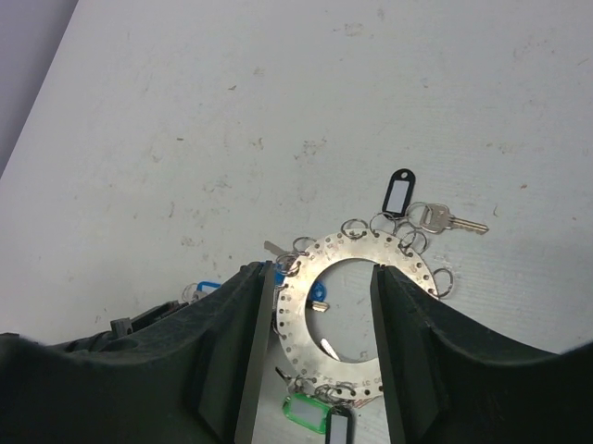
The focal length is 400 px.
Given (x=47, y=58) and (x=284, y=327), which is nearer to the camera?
(x=284, y=327)

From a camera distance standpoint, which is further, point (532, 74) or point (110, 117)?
point (110, 117)

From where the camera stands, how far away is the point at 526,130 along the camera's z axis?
30.9 centimetres

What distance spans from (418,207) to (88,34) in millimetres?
674

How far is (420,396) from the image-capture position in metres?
0.079

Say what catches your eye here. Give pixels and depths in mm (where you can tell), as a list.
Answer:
- black-tagged key (397, 194): 347 mm
- keyring (293, 324)

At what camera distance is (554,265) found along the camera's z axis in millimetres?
273

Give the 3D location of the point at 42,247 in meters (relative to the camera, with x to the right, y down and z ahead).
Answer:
(-0.359, 0.036, 0.596)

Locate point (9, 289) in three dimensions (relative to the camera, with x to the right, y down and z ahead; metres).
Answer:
(-0.410, 0.098, 0.606)

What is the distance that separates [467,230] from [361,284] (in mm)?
98

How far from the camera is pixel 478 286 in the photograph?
295 millimetres

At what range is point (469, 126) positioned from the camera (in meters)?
0.334

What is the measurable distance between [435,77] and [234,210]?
241mm

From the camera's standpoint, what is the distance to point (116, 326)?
0.962 ft

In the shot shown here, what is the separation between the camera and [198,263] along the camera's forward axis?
44.1cm

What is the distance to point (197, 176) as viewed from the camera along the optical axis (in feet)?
1.575

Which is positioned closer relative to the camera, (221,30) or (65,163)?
(221,30)

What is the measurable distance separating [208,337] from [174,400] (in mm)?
20
